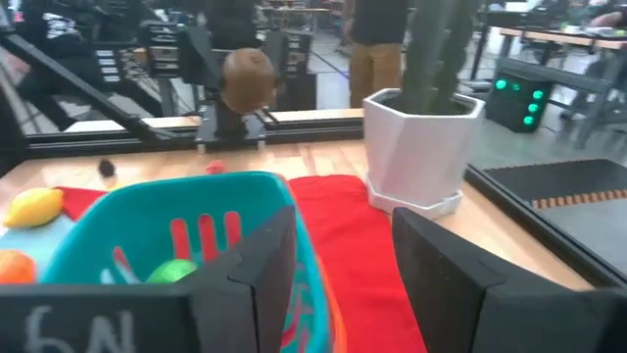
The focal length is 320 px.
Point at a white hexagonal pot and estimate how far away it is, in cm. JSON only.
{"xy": [418, 145], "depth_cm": 35.6}
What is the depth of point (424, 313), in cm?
8.4
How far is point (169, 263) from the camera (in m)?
0.272
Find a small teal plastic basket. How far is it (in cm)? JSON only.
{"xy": [122, 234], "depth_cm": 28.4}
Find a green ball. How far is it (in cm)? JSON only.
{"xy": [172, 270], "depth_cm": 26.5}
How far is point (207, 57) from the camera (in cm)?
31.9
